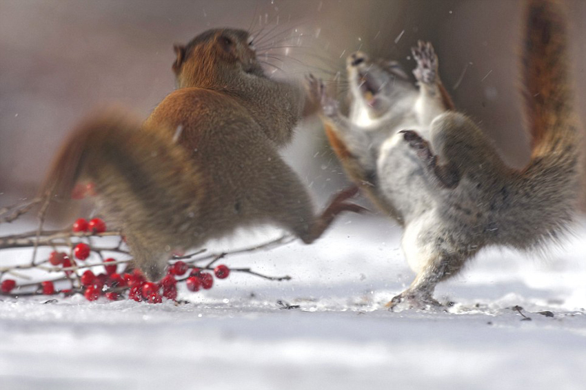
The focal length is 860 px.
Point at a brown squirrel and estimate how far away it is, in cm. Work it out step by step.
Position in the image: (198, 156)
Edges: (44, 194), (317, 109)
Size in the image = √((317 − 44)² + (194 − 109)²) = 286 px
Physical size ≈ 15.5 cm
Distance = focal length × physical size / size in the image = 860 × 15.5 / 286 = 46.6 cm
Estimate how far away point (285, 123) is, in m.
0.53
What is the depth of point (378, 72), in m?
0.59
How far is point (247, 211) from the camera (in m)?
0.47
